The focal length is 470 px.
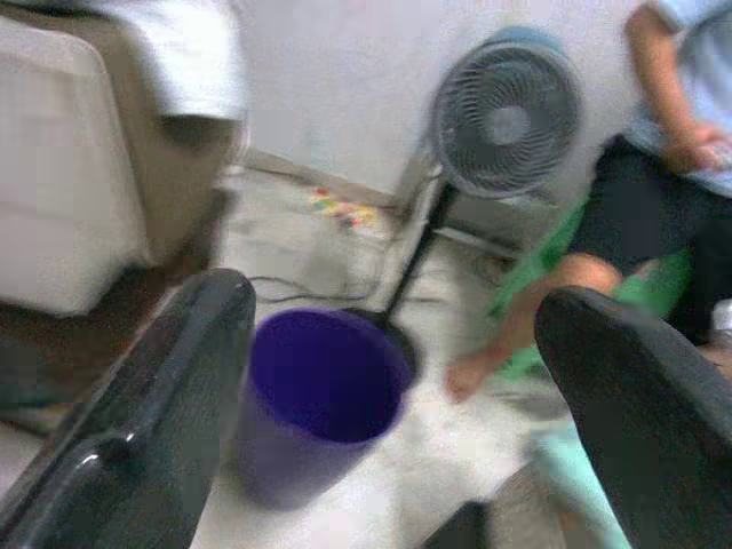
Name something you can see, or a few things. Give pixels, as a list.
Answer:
- purple bin [321,395]

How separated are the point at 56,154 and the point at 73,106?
0.051m

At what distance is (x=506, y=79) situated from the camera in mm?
774

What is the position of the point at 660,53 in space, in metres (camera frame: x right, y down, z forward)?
(0.654, -0.492, 1.029)

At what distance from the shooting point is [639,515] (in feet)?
0.231

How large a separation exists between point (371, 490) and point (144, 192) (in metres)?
0.791

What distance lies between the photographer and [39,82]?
0.319m

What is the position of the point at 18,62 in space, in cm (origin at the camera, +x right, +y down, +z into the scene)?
(-23.3, -14.1, 31.0)

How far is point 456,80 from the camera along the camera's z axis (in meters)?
0.778

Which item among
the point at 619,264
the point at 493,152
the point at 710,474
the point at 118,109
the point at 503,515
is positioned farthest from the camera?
the point at 619,264

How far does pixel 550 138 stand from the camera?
31.72 inches

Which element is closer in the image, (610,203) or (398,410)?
(398,410)

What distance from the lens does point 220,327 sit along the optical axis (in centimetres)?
7.6

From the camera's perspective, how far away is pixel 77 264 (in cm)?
45.0

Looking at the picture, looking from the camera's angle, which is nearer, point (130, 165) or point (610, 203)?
point (130, 165)

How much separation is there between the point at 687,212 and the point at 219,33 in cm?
104.8

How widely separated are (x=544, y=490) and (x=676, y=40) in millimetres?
1018

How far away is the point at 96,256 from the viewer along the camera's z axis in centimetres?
44.2
